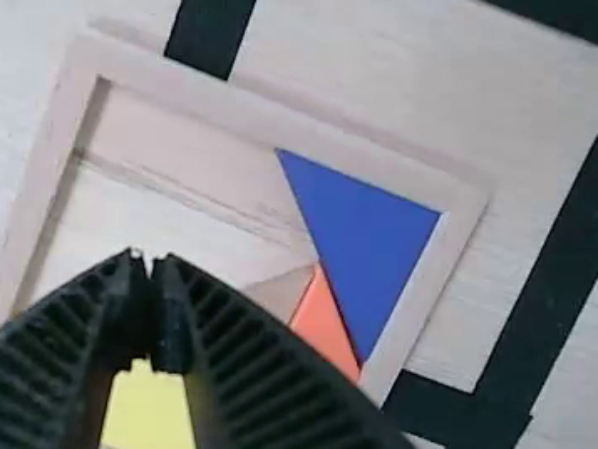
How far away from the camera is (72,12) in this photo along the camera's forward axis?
200 mm

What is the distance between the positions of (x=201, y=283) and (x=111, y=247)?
106 mm

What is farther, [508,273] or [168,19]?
[508,273]

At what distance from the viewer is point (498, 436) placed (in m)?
0.250

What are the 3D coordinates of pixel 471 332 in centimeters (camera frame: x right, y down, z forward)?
(5.0, 3.2, 23.8)

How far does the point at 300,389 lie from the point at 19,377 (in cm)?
3.6

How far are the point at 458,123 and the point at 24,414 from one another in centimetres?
15.6

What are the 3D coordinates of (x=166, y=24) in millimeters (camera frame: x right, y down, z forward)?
(-36, -55, 202)

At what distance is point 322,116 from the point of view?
21.2 centimetres

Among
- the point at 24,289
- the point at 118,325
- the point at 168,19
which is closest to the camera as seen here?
the point at 118,325

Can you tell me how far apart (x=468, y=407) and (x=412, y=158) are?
8.1 centimetres

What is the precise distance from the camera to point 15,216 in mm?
215

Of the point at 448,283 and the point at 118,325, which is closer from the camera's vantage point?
the point at 118,325

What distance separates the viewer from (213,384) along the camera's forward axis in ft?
0.328

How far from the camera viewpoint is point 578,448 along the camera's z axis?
0.253 m

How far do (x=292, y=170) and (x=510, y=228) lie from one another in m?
0.066

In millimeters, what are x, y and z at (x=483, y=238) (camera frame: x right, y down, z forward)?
(52, 4, 229)

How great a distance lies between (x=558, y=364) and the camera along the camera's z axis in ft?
0.797

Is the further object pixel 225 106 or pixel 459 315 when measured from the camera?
pixel 459 315

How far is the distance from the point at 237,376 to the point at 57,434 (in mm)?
24

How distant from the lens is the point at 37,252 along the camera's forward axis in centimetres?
21.9

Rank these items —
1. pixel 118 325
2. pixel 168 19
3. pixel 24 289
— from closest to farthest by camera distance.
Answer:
pixel 118 325 < pixel 168 19 < pixel 24 289

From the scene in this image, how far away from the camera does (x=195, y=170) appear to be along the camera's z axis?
215 millimetres
